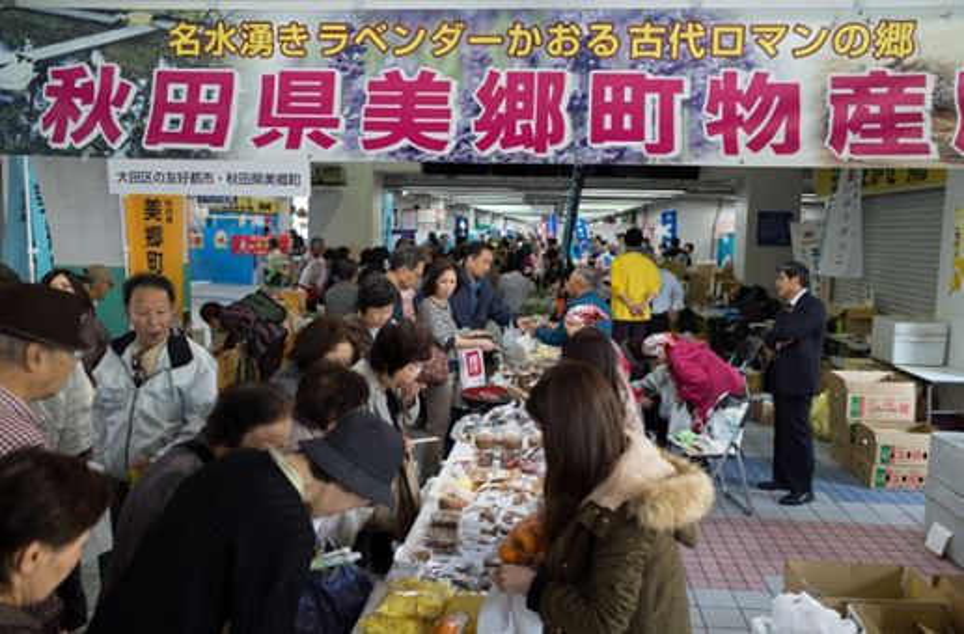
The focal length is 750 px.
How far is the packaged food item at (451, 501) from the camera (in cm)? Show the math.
Edge pixels: (438, 500), (468, 503)
Physical span ≈ 13.2 cm
Span in pixels = √((468 − 438)² + (503 − 500)²) = 30 px
Depth = focal length × physical span ÷ span in pixels = 750 × 13.2 ÷ 30 = 330.0 cm
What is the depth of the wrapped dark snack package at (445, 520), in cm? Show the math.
Edge pixels: (430, 517), (459, 520)
Physical span ≈ 12.1 cm
Span in pixels = √((459 − 430)² + (520 − 517)²) = 29 px
Depth = focal length × physical span ÷ span in pixels = 750 × 12.1 ÷ 29 = 312.9 cm
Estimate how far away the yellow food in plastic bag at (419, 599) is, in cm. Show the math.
Edge pixels: (376, 612), (452, 590)
Physical span ≈ 25.7 cm
Span in pixels = √((452 − 376)² + (612 − 590)²) = 79 px
Depth = focal length × physical span ÷ span in pixels = 750 × 25.7 ÷ 79 = 244.0 cm
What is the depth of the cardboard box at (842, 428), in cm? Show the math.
Edge pixels: (830, 411), (852, 444)
Physical span ≈ 34.7 cm
Span in pixels = √((852 − 830)² + (444 − 411)²) = 40 px
Depth = focal length × physical span ÷ span in pixels = 750 × 34.7 ÷ 40 = 650.6 cm
